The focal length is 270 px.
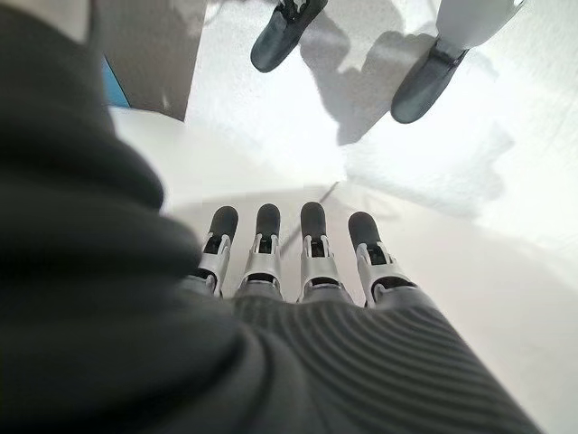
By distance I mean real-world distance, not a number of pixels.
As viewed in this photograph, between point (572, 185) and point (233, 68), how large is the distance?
60.7 centimetres

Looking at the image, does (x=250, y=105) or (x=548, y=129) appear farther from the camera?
(x=250, y=105)

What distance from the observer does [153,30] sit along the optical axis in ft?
1.848

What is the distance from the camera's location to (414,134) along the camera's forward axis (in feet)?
1.507

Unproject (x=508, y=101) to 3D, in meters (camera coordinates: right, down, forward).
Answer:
(0.367, -0.177, 0.401)

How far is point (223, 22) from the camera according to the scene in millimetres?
524

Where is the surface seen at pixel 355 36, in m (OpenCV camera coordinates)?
(0.149, -0.305, 0.450)

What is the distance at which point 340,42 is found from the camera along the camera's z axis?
45.8cm

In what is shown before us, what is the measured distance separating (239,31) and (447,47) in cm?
36.1

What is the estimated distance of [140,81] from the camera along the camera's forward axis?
23.52 inches

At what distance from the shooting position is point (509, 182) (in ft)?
1.404

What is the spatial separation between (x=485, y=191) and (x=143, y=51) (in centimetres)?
71.8

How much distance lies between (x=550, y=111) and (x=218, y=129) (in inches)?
21.89

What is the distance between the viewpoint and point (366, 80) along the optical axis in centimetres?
45.5

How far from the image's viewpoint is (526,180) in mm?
419

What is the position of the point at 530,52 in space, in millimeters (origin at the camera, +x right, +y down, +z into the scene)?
(380, -238, 373)

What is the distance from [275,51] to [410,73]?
0.225 m

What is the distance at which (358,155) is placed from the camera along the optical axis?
1.635ft

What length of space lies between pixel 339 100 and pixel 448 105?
0.173 metres

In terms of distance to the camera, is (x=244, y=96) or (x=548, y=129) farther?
(x=244, y=96)
